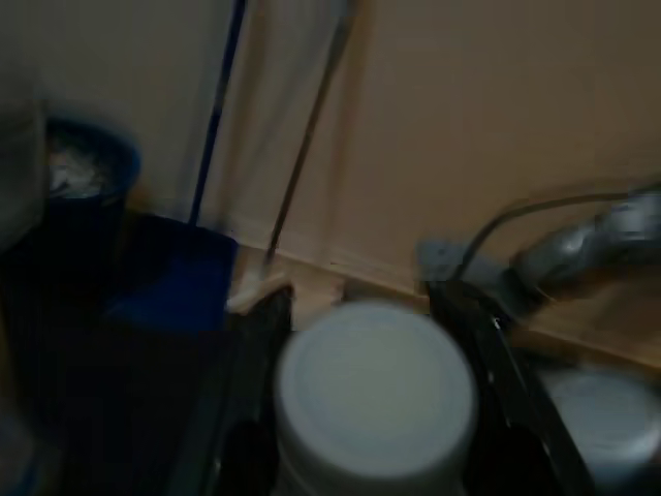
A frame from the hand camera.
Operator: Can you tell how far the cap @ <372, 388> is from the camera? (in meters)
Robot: Approx. 0.070 meters
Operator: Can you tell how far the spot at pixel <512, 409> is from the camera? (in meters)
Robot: Approx. 0.067 meters
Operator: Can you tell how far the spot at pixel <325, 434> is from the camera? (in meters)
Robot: Approx. 0.064 meters
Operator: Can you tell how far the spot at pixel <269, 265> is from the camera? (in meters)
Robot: Approx. 0.944 meters
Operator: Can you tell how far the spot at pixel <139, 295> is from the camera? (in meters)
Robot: Approx. 0.846 meters
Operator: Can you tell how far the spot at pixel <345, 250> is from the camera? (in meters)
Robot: Approx. 0.950 meters
